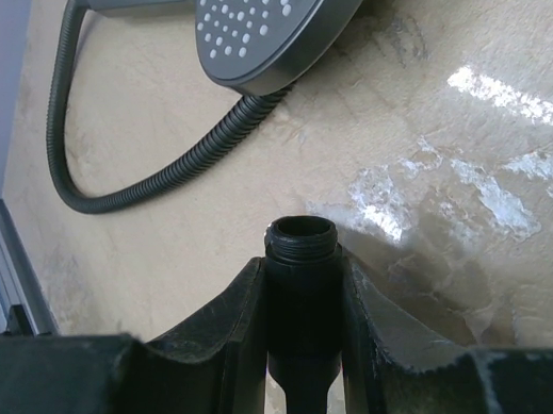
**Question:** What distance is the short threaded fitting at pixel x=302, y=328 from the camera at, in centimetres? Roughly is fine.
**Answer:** 12 cm.

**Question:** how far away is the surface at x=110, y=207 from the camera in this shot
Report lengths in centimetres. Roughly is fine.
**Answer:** 31 cm.

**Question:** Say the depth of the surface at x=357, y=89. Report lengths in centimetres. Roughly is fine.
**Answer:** 17 cm.

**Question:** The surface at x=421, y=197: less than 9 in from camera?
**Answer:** Yes.

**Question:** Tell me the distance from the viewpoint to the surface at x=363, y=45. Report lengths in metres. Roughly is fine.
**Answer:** 0.16 m.

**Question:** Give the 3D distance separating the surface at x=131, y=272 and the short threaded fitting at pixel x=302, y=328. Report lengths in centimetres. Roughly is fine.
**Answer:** 21 cm.

